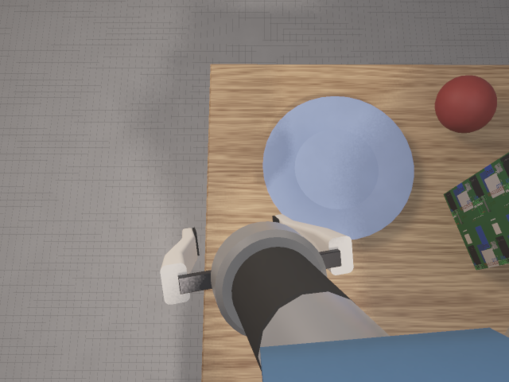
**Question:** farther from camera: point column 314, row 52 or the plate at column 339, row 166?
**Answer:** point column 314, row 52

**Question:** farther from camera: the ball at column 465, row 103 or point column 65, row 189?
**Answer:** point column 65, row 189

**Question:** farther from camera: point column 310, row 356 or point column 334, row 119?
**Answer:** point column 334, row 119

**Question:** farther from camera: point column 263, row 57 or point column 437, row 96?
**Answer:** point column 263, row 57

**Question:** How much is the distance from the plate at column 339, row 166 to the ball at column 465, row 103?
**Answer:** 15.4 centimetres

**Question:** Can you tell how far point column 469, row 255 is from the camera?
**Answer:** 54.2 centimetres

